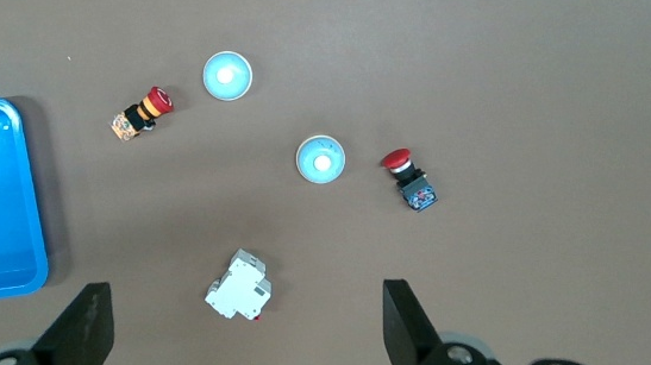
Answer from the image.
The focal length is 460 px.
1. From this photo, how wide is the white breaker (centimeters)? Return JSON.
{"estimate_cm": 7}
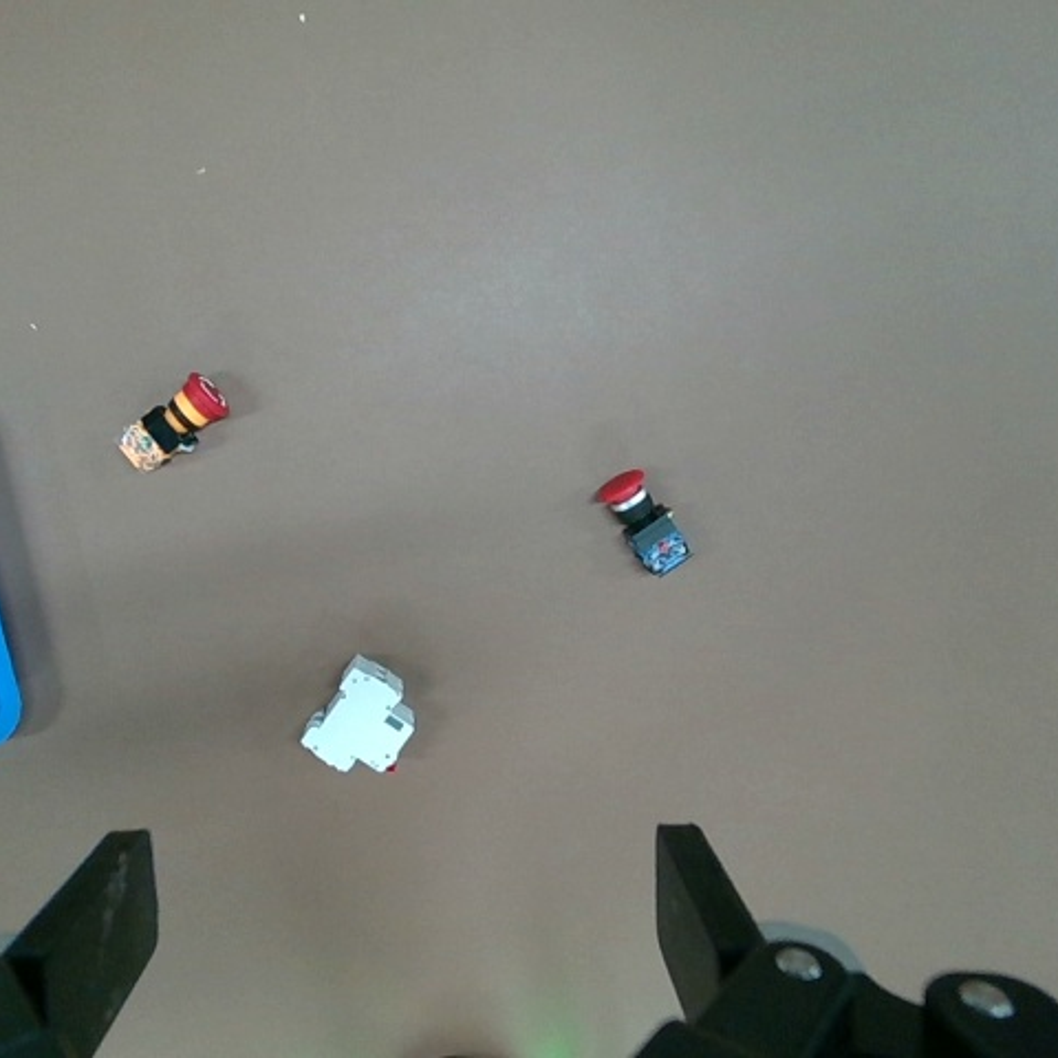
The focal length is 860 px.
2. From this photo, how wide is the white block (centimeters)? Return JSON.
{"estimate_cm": 7}
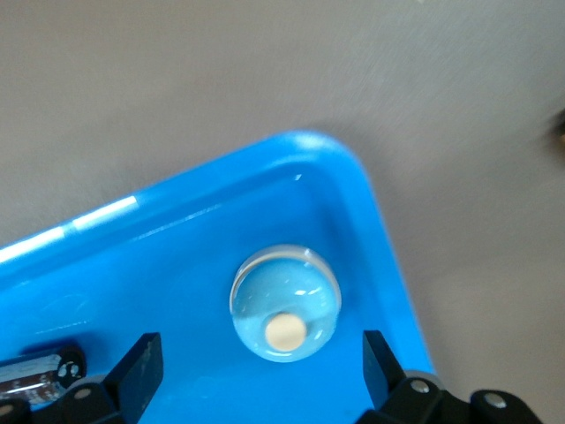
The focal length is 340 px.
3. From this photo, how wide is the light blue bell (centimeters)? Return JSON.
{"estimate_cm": 6}
